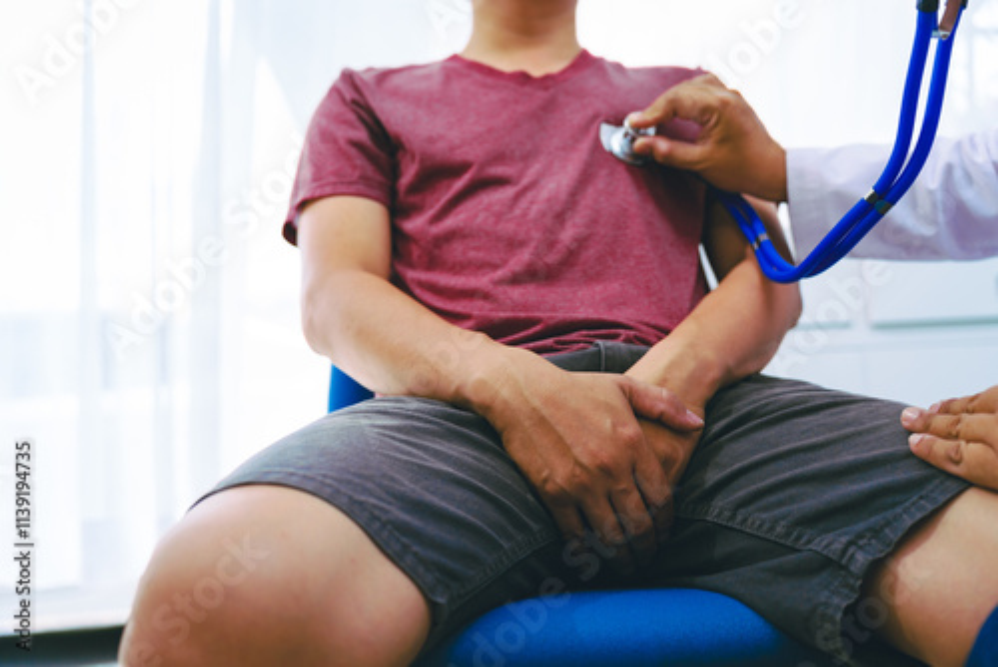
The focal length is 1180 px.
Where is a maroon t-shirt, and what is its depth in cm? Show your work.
Pixel: (515, 196)
Edges: (316, 112), (703, 280)
Apparent size = √((703 - 316)² + (280 - 112)²) = 422 px
Physical size ≈ 50.0 cm
Depth = focal length × physical size / apparent size = 1180 × 50.0 / 422 = 139.8 cm
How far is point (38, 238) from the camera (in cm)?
190.0
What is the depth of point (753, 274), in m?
1.374
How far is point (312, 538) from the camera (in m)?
0.962
